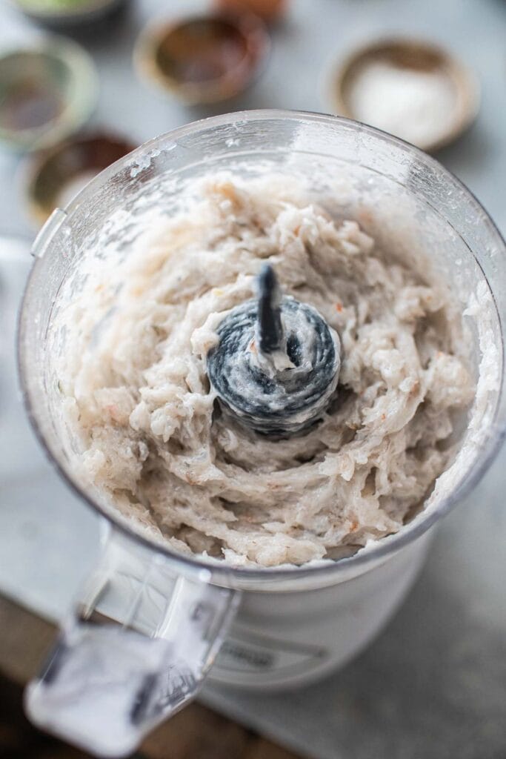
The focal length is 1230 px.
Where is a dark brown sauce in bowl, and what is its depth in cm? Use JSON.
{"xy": [204, 55], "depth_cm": 73.3}
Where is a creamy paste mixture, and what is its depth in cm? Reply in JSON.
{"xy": [232, 461], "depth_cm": 47.9}
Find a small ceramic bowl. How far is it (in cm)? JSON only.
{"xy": [406, 99], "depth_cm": 70.8}
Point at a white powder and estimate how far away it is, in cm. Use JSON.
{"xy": [404, 101], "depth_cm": 70.8}
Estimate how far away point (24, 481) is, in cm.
61.7
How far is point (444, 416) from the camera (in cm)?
48.4
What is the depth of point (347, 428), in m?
0.48
